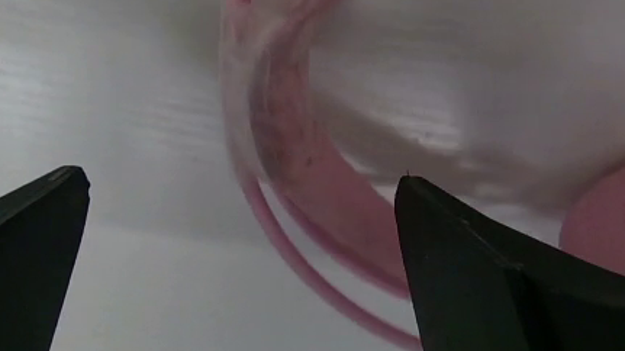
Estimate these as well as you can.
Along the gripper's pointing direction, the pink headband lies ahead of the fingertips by 4cm.
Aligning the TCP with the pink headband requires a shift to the right.
